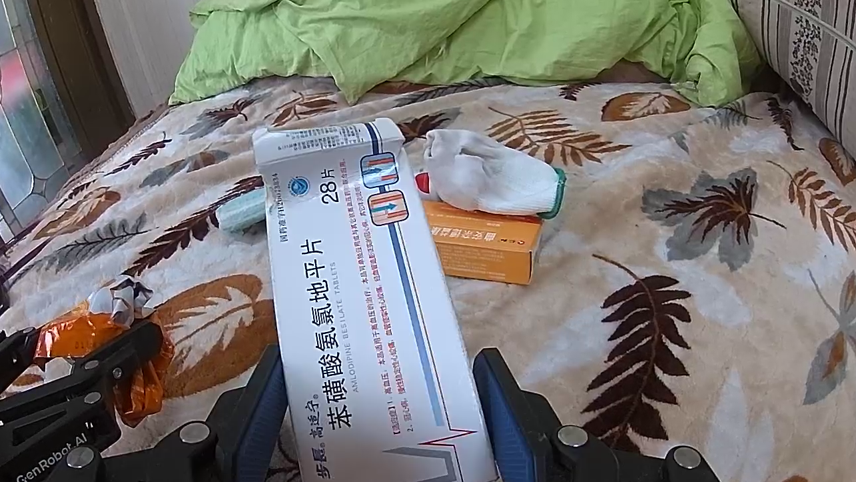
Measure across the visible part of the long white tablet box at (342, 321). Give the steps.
Physical span ≈ 5.0 cm
Edge pixels: (278, 333), (451, 301)
Span in the image = √((451 − 278)² + (333 − 301)²) = 176 px
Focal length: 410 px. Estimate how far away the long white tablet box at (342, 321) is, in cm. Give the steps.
Distance from the camera = focal length × physical span / span in the image = 410 × 5.0 / 176 = 11.6 cm
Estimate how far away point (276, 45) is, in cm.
60.6
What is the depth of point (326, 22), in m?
0.56
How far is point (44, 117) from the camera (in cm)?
77.2
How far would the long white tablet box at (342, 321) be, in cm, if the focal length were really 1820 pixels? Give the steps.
Distance from the camera = focal length × physical span / span in the image = 1820 × 5.0 / 176 = 51.7 cm
